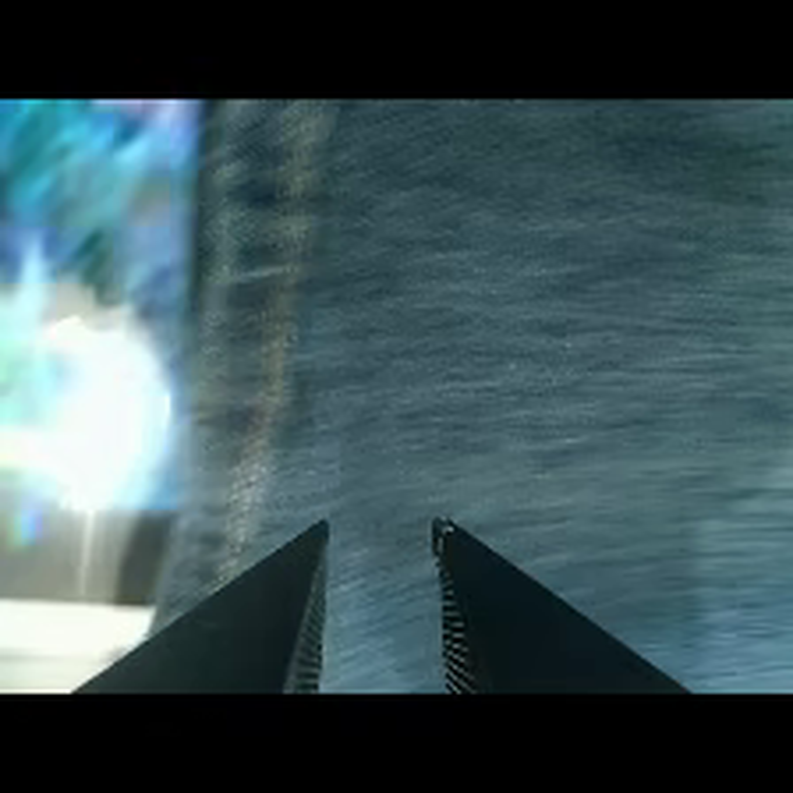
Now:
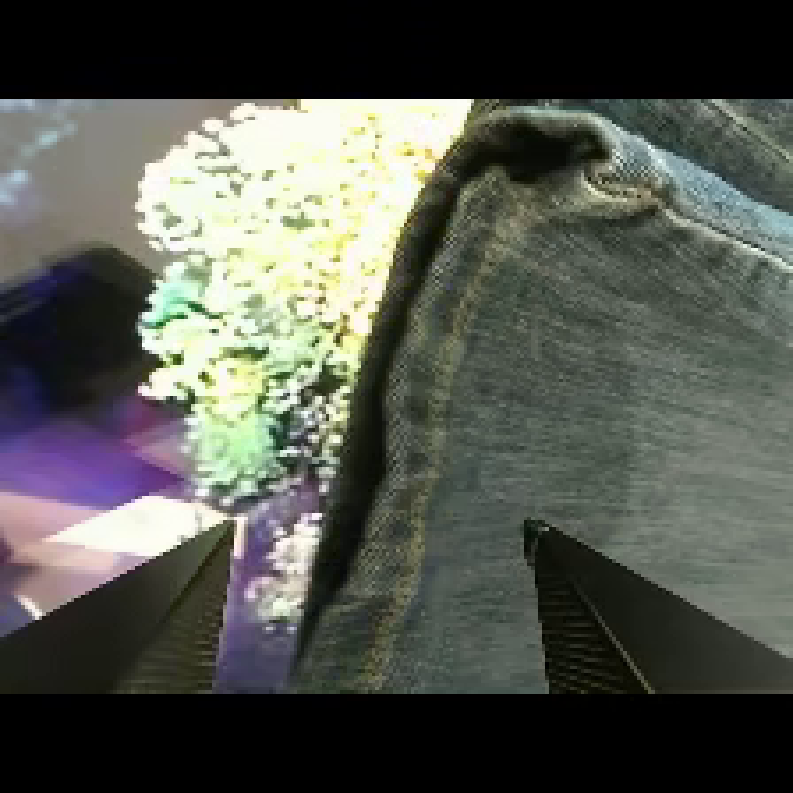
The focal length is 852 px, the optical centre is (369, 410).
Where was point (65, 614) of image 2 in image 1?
on the gripper
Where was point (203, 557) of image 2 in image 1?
on the gripper
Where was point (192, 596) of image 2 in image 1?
on the gripper
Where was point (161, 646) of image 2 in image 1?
on the gripper
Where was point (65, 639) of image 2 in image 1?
on the gripper
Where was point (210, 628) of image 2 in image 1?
on the gripper
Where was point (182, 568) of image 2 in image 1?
on the gripper
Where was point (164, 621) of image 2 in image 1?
on the gripper
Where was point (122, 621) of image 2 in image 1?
on the gripper
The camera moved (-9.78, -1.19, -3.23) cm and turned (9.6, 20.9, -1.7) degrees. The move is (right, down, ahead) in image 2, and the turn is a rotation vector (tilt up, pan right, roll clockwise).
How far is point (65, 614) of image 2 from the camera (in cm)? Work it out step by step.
In image 1: it moves with the camera, so can't triangulate
Depth ≈ 11.8 cm
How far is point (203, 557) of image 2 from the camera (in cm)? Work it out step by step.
In image 1: it moves with the camera, so can't triangulate
Depth ≈ 14.3 cm
